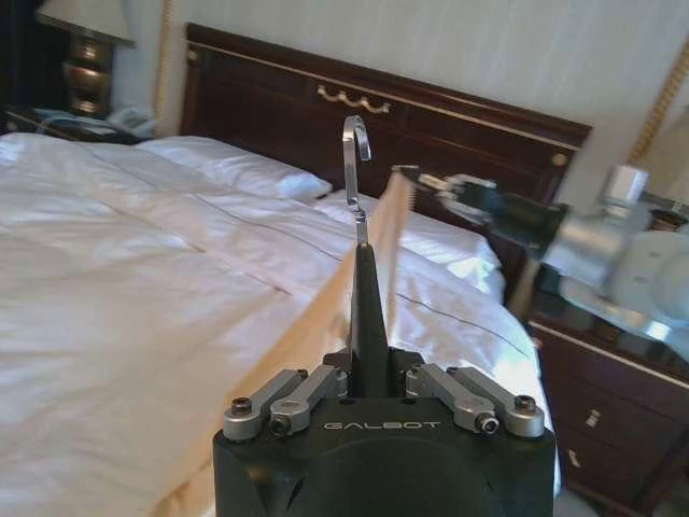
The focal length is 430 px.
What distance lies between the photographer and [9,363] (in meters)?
0.592

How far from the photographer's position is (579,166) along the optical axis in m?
1.677

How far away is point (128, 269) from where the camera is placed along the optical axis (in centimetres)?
89.7

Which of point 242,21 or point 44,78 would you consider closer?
point 242,21

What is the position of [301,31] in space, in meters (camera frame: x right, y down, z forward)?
(-0.209, -1.087, 1.973)

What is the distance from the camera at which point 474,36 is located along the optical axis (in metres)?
1.709

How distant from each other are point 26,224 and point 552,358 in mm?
1520

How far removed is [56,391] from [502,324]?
0.900 m

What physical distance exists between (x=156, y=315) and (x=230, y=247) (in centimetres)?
33.3

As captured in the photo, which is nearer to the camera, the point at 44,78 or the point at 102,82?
the point at 102,82

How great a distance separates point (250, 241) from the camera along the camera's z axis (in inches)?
43.43

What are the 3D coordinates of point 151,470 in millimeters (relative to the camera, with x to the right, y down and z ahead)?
(-235, 248, 506)

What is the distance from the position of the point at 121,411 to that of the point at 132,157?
124.0 centimetres

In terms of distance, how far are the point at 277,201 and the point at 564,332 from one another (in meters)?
1.021

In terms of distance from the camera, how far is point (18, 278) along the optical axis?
770mm

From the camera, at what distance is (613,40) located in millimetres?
1542

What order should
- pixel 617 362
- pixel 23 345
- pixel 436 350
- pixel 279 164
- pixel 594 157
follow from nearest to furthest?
pixel 23 345
pixel 436 350
pixel 617 362
pixel 594 157
pixel 279 164

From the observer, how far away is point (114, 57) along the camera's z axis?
2429 mm

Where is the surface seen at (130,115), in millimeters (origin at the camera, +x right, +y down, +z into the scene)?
(-1134, -779, 2211)

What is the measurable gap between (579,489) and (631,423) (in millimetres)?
306

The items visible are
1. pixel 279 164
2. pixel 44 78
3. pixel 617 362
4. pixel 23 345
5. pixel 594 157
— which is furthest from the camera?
pixel 44 78

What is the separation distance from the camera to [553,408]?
1.409m
